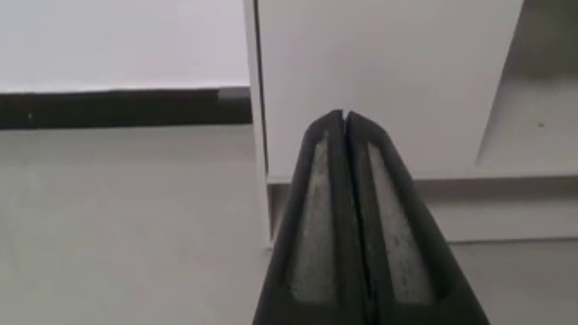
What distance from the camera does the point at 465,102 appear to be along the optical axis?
2.010 ft

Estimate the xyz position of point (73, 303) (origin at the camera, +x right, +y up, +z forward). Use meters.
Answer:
(-0.280, -0.183, 0.729)

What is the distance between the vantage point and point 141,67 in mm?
893

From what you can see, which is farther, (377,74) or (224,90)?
(224,90)

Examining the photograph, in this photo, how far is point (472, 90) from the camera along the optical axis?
1.976 ft

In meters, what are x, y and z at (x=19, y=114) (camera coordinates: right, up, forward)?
(-0.445, 0.079, 0.927)

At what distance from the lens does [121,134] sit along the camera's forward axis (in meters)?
0.94

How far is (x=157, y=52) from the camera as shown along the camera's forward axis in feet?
2.87

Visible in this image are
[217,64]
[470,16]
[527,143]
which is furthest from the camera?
[217,64]

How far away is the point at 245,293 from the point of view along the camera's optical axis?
29.08 inches

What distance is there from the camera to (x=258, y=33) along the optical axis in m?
0.54

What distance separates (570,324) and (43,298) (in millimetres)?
684

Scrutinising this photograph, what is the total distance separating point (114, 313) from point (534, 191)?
0.61m

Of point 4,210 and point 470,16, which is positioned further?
point 4,210

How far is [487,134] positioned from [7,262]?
671 mm

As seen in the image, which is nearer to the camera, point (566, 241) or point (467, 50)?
point (467, 50)

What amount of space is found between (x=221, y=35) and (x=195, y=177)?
0.22 metres

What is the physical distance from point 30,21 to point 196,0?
252 mm

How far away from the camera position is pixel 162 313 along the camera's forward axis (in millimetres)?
719

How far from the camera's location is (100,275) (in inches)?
29.84

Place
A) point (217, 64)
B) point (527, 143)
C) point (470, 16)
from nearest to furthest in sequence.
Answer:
point (470, 16) → point (527, 143) → point (217, 64)

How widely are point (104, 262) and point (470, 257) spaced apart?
0.51 m

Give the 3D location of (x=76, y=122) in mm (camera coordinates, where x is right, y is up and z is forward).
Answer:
(-358, 66, 944)
